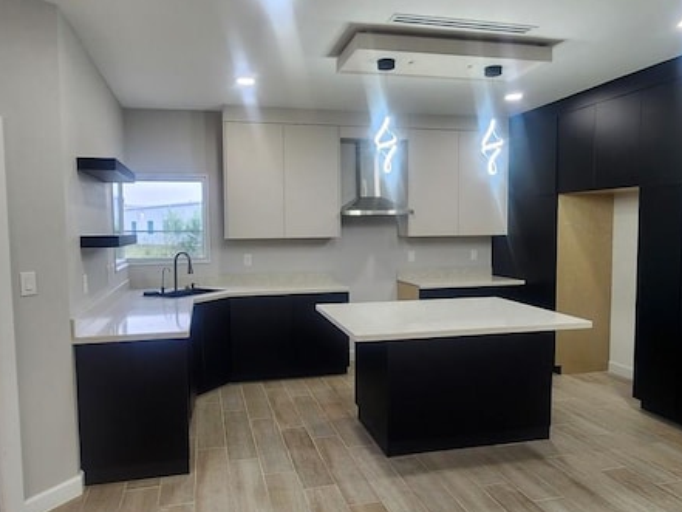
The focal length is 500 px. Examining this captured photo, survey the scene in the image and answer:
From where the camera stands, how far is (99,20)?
2.67 metres

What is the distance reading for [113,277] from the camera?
400 cm

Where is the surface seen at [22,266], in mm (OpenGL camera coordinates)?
(-1564, -54, -2369)

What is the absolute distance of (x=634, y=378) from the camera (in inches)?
159

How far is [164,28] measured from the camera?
111 inches

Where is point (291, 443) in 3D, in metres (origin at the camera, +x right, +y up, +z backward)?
(-0.34, -1.26, -3.32)

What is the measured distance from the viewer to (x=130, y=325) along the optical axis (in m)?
2.89

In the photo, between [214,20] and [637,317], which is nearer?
[214,20]

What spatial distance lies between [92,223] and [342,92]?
7.47 ft

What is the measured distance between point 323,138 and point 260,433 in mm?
2831

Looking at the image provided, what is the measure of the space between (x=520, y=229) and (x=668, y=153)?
172 cm

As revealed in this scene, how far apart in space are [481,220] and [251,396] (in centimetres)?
299

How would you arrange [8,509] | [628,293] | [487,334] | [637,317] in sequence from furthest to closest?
1. [628,293]
2. [637,317]
3. [487,334]
4. [8,509]

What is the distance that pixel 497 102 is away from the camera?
4.79 metres

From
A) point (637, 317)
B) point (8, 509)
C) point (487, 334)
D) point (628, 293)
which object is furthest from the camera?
point (628, 293)

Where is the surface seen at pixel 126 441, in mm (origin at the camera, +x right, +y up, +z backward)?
(-1221, -1053, -2756)

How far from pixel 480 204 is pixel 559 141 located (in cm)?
99

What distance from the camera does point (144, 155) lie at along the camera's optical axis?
474cm

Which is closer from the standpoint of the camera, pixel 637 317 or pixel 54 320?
pixel 54 320

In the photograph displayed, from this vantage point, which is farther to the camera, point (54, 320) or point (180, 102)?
point (180, 102)

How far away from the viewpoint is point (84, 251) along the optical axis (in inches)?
119

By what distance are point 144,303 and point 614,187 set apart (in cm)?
386

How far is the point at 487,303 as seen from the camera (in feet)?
12.2
